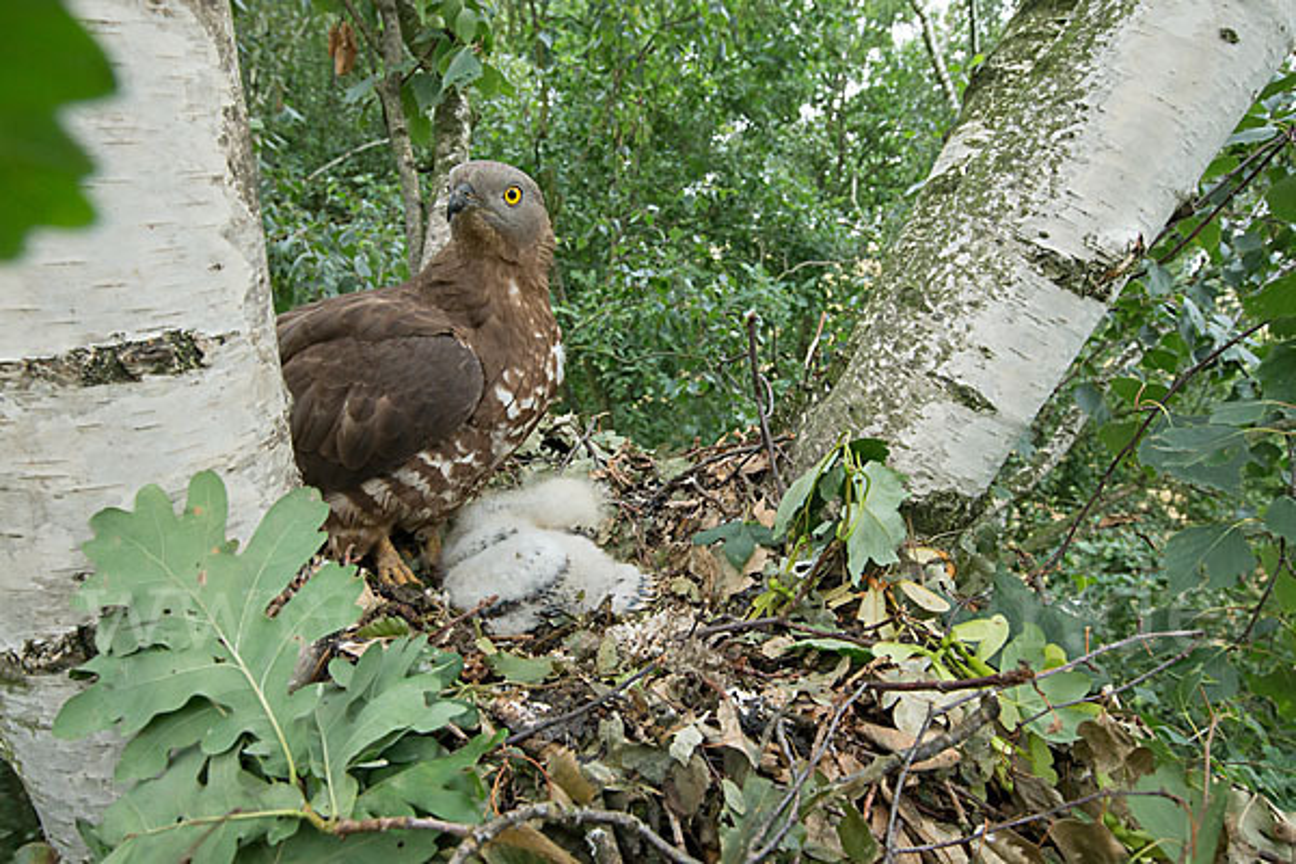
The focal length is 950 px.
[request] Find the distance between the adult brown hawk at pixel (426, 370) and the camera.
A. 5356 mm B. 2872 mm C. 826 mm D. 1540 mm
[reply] C
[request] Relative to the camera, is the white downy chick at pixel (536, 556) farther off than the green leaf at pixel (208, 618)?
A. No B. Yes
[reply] B
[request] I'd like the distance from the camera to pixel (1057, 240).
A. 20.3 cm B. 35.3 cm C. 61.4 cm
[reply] C
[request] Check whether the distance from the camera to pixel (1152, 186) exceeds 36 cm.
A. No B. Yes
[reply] B
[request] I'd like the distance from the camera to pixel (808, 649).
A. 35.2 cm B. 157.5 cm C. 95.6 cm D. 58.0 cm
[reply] D
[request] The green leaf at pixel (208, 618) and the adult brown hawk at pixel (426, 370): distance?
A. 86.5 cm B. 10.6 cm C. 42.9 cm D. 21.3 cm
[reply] C
